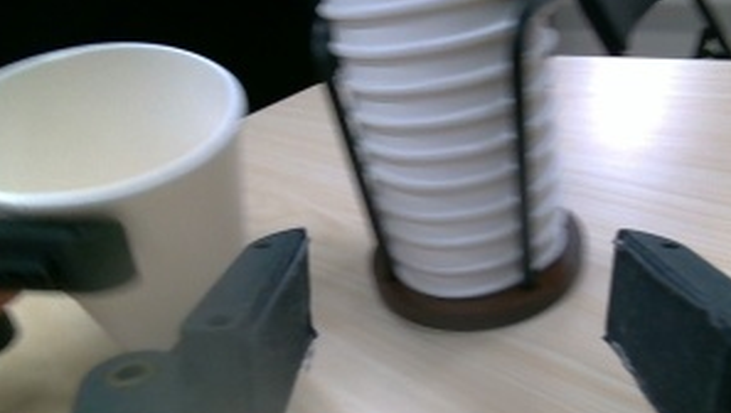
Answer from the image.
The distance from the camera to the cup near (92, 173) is 21.5 centimetres.
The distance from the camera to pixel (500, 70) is 18.2 centimetres.
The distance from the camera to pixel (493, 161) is 19.8 centimetres.
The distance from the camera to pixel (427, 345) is 22.5 centimetres.
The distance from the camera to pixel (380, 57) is 18.8 centimetres.
